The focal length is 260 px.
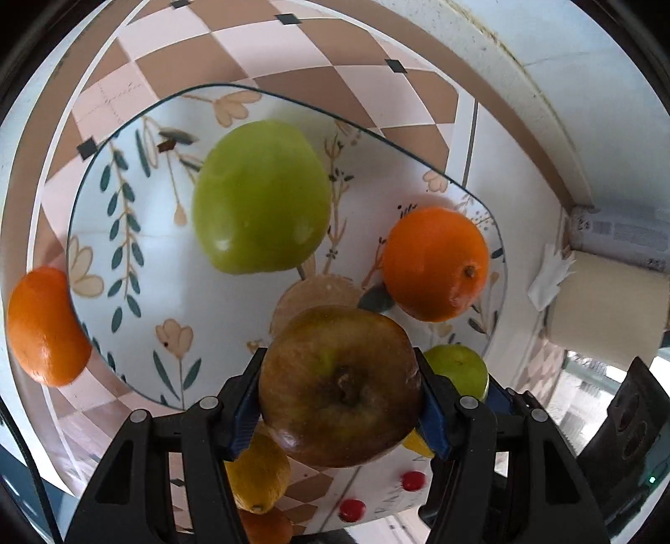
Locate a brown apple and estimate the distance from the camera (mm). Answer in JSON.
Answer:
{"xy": [340, 387], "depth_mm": 74}

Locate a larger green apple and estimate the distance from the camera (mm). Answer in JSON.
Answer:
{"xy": [262, 197], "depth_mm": 72}

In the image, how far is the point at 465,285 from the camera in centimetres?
11.4

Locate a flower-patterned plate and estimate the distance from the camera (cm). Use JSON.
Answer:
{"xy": [126, 293], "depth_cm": 9.5}

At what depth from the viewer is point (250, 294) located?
0.125 metres

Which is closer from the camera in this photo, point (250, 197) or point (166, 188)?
point (250, 197)

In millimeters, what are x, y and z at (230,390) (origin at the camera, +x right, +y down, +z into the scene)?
(-38, 38, 81)

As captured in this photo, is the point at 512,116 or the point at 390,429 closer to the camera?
the point at 390,429

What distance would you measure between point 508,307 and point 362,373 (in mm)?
230

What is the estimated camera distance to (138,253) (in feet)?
0.317

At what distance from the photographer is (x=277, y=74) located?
10.6 centimetres

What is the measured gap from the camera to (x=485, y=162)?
0.174m

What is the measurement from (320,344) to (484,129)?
0.732 feet

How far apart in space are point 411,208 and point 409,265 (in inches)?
1.89

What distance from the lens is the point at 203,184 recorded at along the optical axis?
6.9cm

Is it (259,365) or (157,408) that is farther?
(157,408)

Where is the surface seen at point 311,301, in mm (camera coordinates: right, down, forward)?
(-14, 9, 138)

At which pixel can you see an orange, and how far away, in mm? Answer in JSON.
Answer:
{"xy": [436, 264], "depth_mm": 108}

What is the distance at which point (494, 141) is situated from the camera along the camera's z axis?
0.573 ft

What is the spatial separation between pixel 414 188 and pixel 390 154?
0.026 m

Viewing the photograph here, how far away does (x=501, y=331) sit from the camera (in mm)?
233
